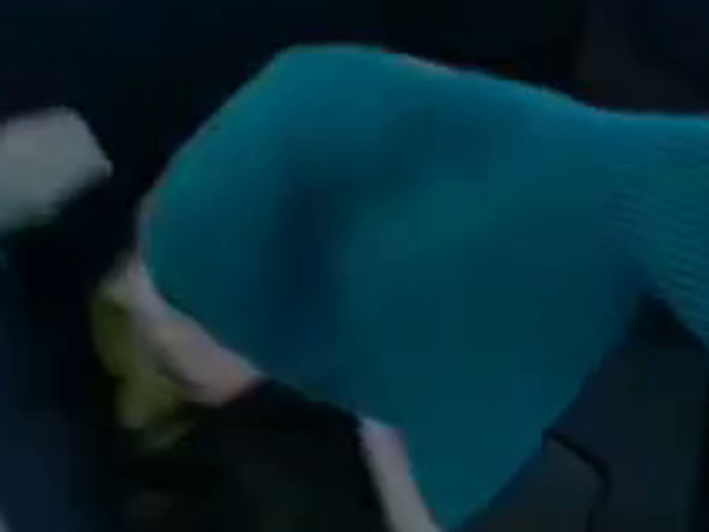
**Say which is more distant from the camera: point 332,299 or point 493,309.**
Point 332,299

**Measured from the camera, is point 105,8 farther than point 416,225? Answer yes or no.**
Yes

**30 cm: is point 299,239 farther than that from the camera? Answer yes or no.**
No

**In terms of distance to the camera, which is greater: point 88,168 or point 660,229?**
Point 88,168

